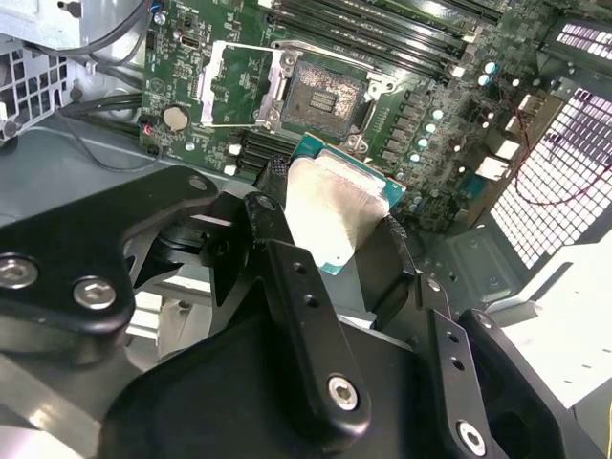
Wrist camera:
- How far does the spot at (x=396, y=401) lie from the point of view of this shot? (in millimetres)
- 74 mm
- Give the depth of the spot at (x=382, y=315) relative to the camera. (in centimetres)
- 12 cm
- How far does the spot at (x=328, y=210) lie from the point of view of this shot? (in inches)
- 6 in
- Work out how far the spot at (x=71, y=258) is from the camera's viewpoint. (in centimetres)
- 6 cm
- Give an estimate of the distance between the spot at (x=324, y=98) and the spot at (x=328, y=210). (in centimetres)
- 19 cm
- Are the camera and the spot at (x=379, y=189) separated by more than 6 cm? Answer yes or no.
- yes
